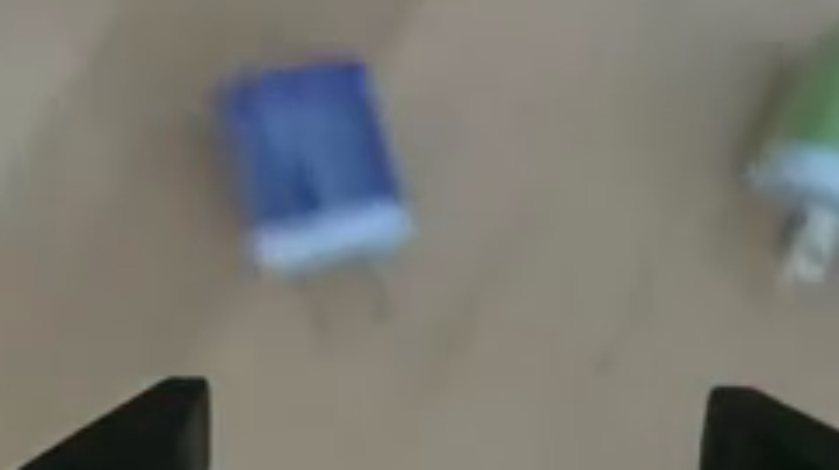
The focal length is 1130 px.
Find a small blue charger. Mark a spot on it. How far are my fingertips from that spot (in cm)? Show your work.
Where the fingertips would meet: at (452, 432), depth ≈ 11.0 cm
Small blue charger: at (311, 172), depth ≈ 20.0 cm
Forward = object depth - fingertip depth = 20.0 - 11.0 = 9.0 cm
Right of the fingertips ≈ -1.7 cm
Down from the fingertips ≈ -3.0 cm
Straight-line distance = √(forward² + right² + down²) = √(9.0² + (-1.7)² + (-3.0)²) = 9.6 cm
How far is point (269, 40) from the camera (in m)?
0.226
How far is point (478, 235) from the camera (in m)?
0.234
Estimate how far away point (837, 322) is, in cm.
24.7
